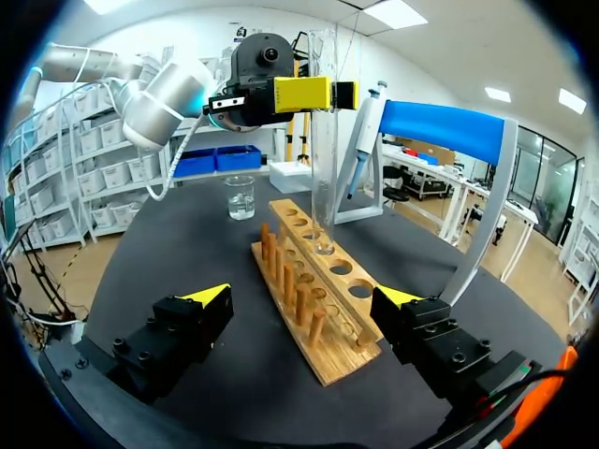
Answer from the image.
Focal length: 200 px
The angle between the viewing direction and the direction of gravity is 61°.
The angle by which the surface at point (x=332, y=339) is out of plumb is 90°.
